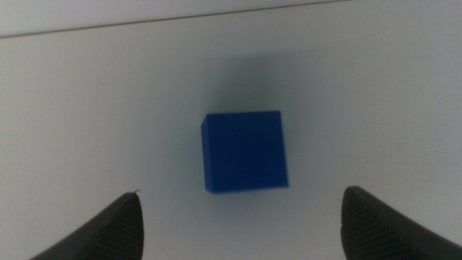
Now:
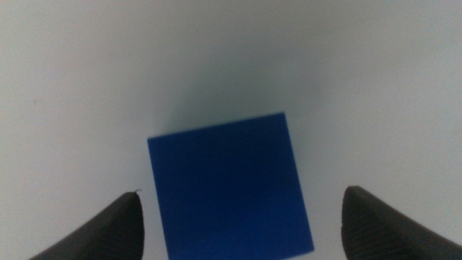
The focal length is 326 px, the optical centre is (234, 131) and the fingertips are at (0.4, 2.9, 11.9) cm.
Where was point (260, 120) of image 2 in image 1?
[266, 112]
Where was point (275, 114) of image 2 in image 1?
[275, 111]
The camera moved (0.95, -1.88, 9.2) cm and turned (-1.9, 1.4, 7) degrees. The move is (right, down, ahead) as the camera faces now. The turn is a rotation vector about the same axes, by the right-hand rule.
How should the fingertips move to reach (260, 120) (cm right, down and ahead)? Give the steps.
In image 1: (266, 112)
Lens distortion: small
With the camera's turn undone = (266, 112) rotated by (1.9, -1.4, -7) degrees = (255, 98)
Parallax in y = 98 - 120 = -22 px
Pixels from centre = 98 - 131 = -33 px
Depth = (focal length * move down - pixels from centre * move ahead) / parallax = (326 * (-1.88) - (-33) * 9.2) / (-22) = (-612.88 - (-303.6)) / (-22) = -309.28 / (-22) = 14.1 cm
Right of the camera = (x - centre x) * depth / focal length = (260 - 234) * 14.1 / 326 = 1.1 cm
Down from the camera = (y - centre y) * depth / focal length = (120 - 131) * 14.1 / 326 = -0.5 cm
Offset = (right, down, depth) - fingertips = (1.1, -0.5, 14.1) - (0.4, 2.9, 11.9) = (0.7, -3.4, 2.2) cm
Between the fingers? no
